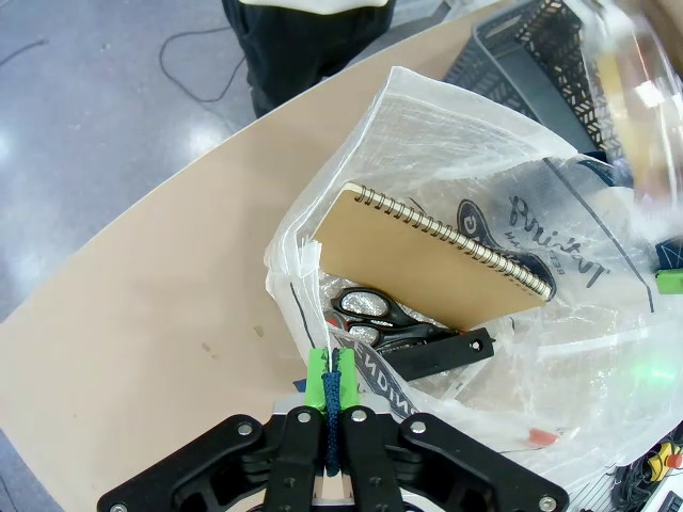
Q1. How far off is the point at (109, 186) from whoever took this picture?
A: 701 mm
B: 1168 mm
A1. B

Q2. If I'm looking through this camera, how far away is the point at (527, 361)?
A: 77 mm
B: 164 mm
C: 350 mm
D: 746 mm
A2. C

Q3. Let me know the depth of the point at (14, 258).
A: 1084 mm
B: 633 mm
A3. A

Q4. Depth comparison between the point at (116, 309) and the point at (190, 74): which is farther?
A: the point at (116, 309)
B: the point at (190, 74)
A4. B

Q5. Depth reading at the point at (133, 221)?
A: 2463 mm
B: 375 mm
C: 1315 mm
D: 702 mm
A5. B

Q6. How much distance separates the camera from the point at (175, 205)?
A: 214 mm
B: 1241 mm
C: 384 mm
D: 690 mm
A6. C

